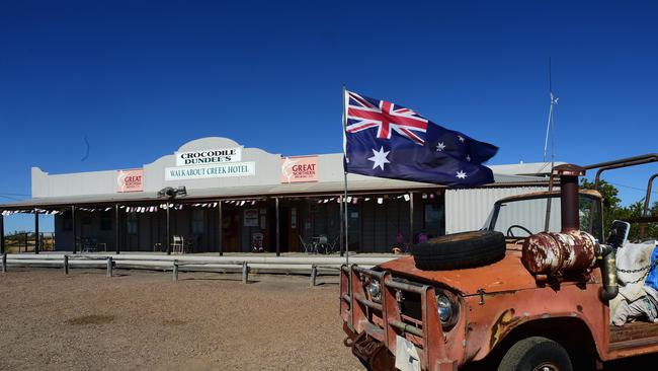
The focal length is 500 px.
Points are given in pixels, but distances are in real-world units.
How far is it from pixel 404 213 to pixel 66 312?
43.9 feet

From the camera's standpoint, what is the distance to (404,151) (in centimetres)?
916

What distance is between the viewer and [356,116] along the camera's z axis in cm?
902

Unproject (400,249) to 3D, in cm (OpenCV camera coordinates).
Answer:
(267, 241, 1884)

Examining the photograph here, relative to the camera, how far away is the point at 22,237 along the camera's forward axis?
4784cm

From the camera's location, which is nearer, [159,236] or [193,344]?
[193,344]

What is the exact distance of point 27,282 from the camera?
15.2 metres

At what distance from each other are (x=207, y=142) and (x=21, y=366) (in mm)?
18365

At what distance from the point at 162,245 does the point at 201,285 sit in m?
12.3

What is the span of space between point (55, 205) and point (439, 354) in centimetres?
2468

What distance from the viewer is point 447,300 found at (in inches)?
144

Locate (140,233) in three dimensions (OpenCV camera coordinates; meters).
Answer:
(-9.55, 2.43, 25.44)

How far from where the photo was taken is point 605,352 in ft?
13.4

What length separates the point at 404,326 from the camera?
3887 mm

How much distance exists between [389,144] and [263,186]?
13973 mm

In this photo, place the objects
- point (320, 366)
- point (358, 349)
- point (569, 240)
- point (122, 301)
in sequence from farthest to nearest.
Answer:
point (122, 301)
point (320, 366)
point (358, 349)
point (569, 240)

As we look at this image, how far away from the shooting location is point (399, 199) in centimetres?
2034

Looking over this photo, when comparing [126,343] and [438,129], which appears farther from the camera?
[438,129]

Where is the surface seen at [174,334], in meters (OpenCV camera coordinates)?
(-2.40, 2.31, 7.82)

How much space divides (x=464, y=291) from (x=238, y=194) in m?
17.5

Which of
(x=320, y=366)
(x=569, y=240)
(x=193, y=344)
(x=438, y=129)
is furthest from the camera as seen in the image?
(x=438, y=129)

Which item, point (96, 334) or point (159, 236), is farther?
point (159, 236)

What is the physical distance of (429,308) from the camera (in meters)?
3.49
